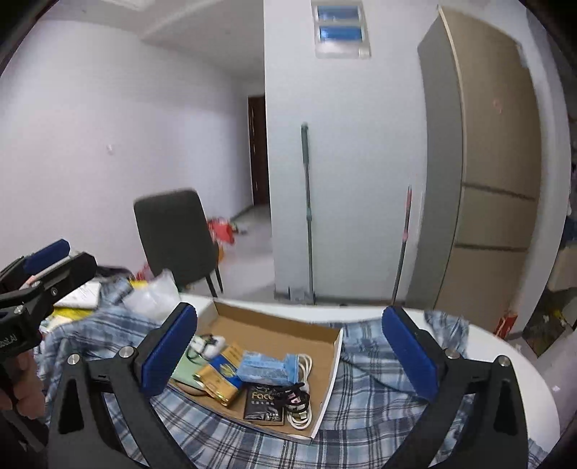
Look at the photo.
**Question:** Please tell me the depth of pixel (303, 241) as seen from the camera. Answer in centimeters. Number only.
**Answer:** 141.6

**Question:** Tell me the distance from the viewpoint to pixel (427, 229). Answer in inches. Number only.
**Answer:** 42.1

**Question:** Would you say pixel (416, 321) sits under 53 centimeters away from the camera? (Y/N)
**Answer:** Y

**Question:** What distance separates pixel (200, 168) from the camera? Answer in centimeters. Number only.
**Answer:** 256.8

